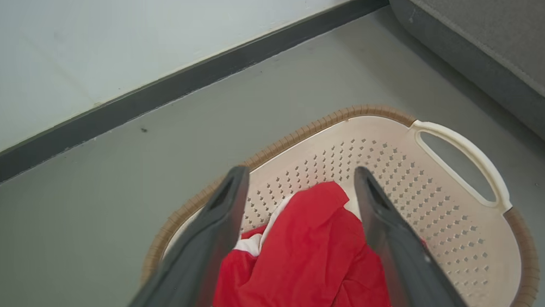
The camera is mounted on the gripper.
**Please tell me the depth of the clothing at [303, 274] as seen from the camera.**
29.6 cm.

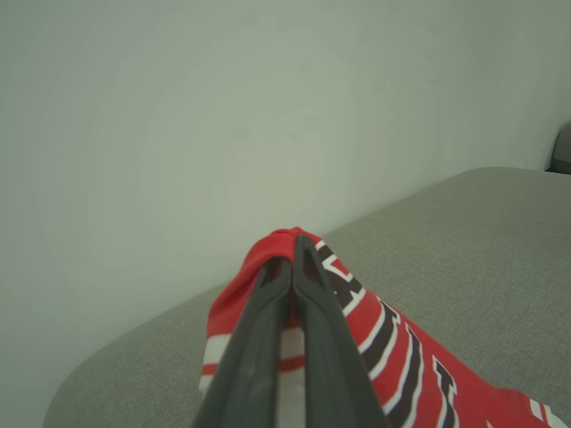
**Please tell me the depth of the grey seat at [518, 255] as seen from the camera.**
33.5 cm.

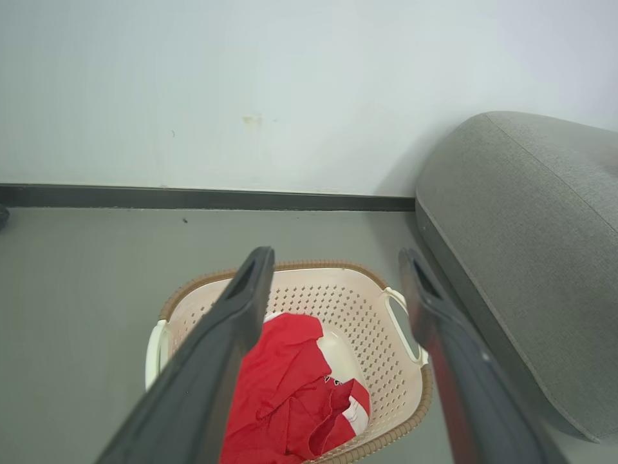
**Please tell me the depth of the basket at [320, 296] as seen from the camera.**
48.2 cm.

